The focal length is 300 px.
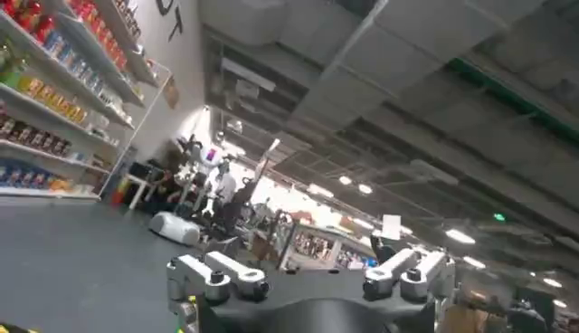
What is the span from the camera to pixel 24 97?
1.772 m

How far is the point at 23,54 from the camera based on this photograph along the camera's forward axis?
1657 mm

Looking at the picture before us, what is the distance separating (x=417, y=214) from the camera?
5495 millimetres
